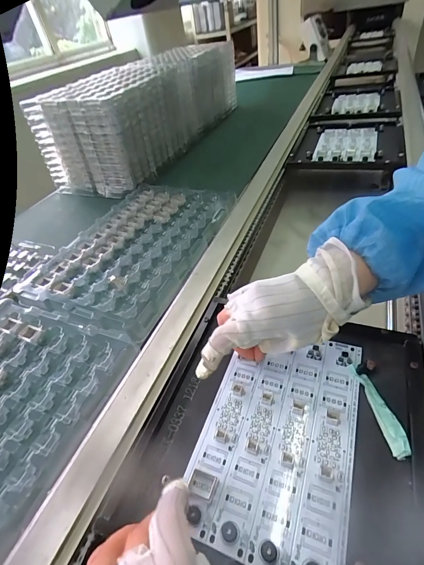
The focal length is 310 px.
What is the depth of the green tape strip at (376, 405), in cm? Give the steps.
Opposite edges: (353, 363), (402, 460)
Actual size ≈ 9.9 cm
Apparent size = sqrt((402 - 353)^2 + (460 - 363)^2) = 109 px
Depth = focal length * actual size / apparent size = 310 * 9.9 / 109 = 28.2 cm
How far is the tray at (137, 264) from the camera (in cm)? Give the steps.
Opposite edges: (13, 293), (235, 197)
Actual size ≈ 38.7 cm
Apparent size = sqrt((235 - 13)^2 + (293 - 197)^2) = 242 px
Depth = focal length * actual size / apparent size = 310 * 38.7 / 242 = 49.6 cm
